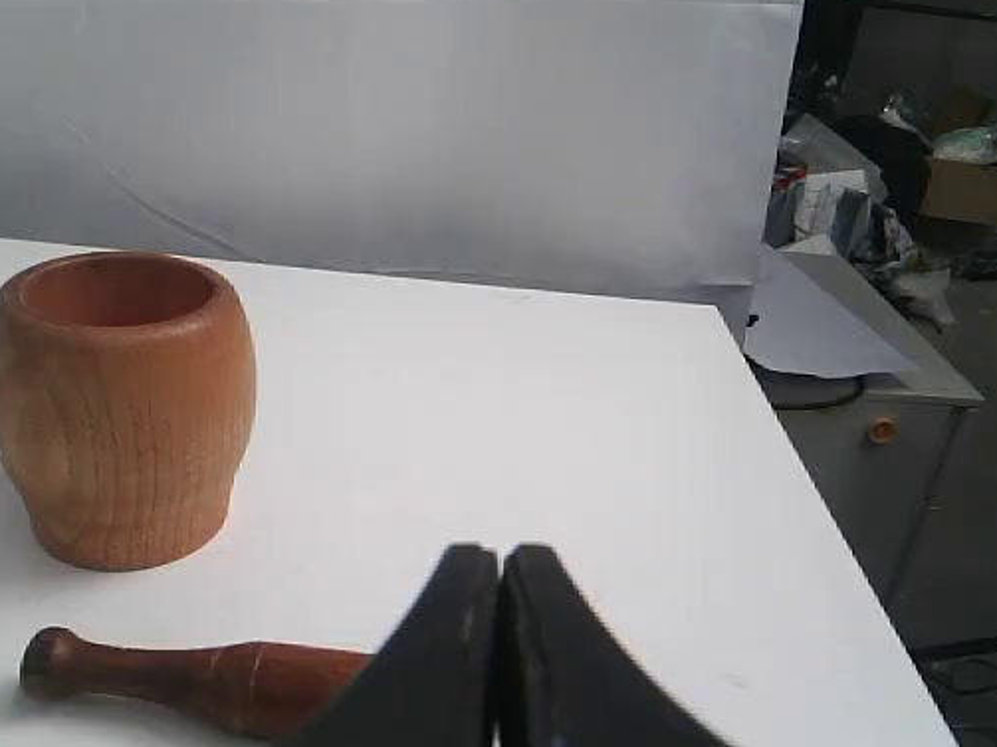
- How far do the arm's fingertips sit from the pestle at (x=191, y=680) (centimeters)? Just the number.
= 24.2
- What left-right shift would put the TCP in line with the mortar at (x=117, y=409) (centimeters)?
= left: 13.5
- Along the gripper's pointing direction, how far is the fingertip plane from the mortar at (x=117, y=409) (centimeters)? Just the number.
= 23.9
